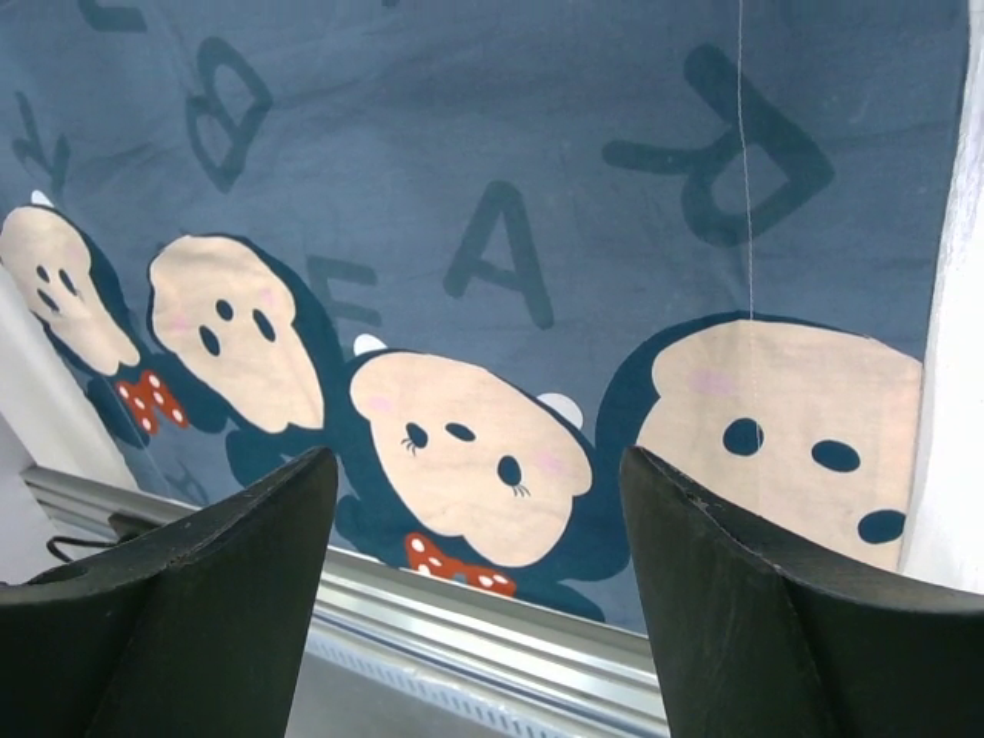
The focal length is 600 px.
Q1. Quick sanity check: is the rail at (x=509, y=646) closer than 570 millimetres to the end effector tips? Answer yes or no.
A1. yes

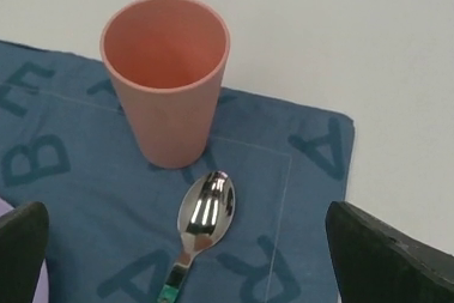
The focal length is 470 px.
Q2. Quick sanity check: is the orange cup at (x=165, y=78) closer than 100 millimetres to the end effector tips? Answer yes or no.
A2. no

